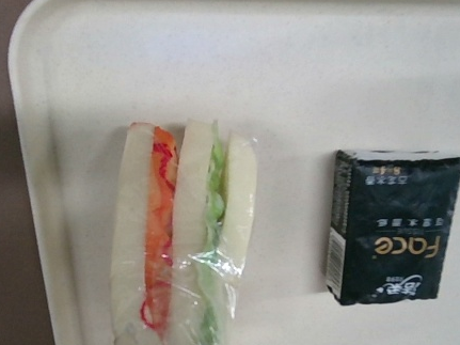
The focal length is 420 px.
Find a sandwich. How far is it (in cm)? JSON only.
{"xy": [192, 233], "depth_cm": 12.6}
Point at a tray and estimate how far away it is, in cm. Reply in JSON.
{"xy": [366, 73], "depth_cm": 19.5}
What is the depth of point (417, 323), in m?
0.244
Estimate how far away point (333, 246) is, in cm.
20.6
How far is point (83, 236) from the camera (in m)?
0.203
